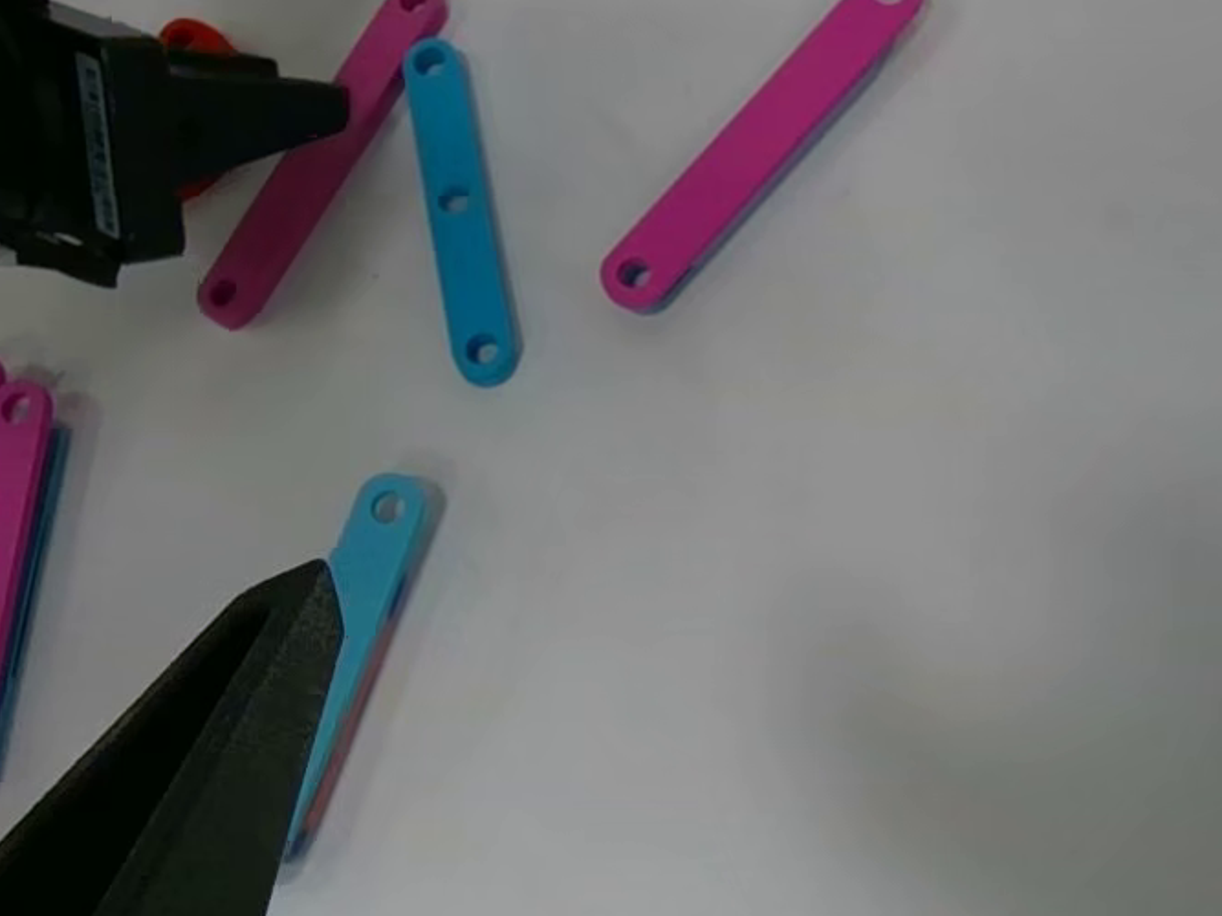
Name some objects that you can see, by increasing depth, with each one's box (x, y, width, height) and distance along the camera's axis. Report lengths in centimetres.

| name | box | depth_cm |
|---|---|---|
| blue plastic strip | [284, 473, 147, 390] | 32.5 |
| blue plastic strip | [403, 38, 119, 349] | 34.2 |

